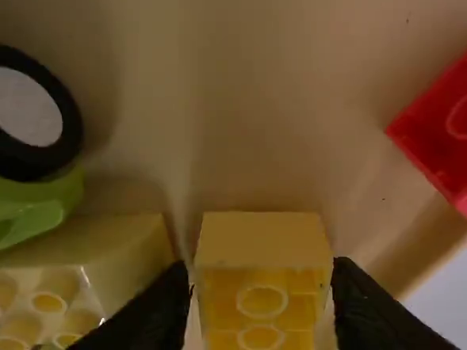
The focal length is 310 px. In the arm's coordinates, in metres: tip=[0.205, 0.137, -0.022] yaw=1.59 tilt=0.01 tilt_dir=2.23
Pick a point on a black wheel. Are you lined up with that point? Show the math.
Black wheel: pixel (68, 138)
Going straight down, the gripper lands at: (262, 275)
Gap right in the picture ≈ -0.046 m
Gap up in the picture ≈ 0.046 m
Picture right, in the arm's axes = (cos(yaw), sin(yaw)) = (cos(1.59), sin(1.59)) = (-0.019, 1.000)
Picture up, in the arm's axes = (-sin(yaw), cos(yaw)) = (-1.000, -0.019)
Move = gap right × picture right + gap up × picture up = -0.046 × (-0.019, 1.000) + 0.046 × (-1.000, -0.019) = (-0.045, -0.047) m
Target = tip + move = (0.205, 0.137) + (-0.045, -0.047) = (0.160, 0.090) m
Distance to move = √((-0.045)² + (-0.047)²) = 0.065 m
Lined up (within 0.02 m)? 0.065 ≥ 0.02, so no
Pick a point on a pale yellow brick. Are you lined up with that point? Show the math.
Pale yellow brick: pixel (80, 264)
Going straight down, the gripper lands at: (262, 275)
Gap right in the picture ≈ -0.041 m
Gap up in the picture ≈ 0.023 m
Picture right, in the arm's axes = (cos(yaw), sin(yaw)) = (cos(1.59), sin(1.59)) = (-0.019, 1.000)
Picture up, in the arm's axes = (-sin(yaw), cos(yaw)) = (-1.000, -0.019)
Move = gap right × picture right + gap up × picture up = -0.041 × (-0.019, 1.000) + 0.023 × (-1.000, -0.019) = (-0.022, -0.041) m
Target = tip + move = (0.205, 0.137) + (-0.022, -0.041) = (0.183, 0.096) m
Distance to move = √((-0.022)² + (-0.041)²) = 0.047 m
Lined up (within 0.02 m)? 0.047 ≥ 0.02, so no
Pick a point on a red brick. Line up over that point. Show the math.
Red brick: pixel (456, 122)
Going straight down, the gripper lands at: (262, 275)
Gap right in the picture ≈ 0.037 m
Gap up in the picture ≈ 0.053 m
Picture right, in the arm's axes = (cos(yaw), sin(yaw)) = (cos(1.59), sin(1.59)) = (-0.019, 1.000)
Picture up, in the arm's axes = (-sin(yaw), cos(yaw)) = (-1.000, -0.019)
Move = gap right × picture right + gap up × picture up = 0.037 × (-0.019, 1.000) + 0.053 × (-1.000, -0.019) = (-0.054, 0.036) m
Target = tip + move = (0.205, 0.137) + (-0.054, 0.036) = (0.151, 0.173) m
Distance to move = √((-0.054)² + 0.036²) = 0.065 m
Lined up already (within 0.02 m)? 0.065 ≥ 0.02, so no
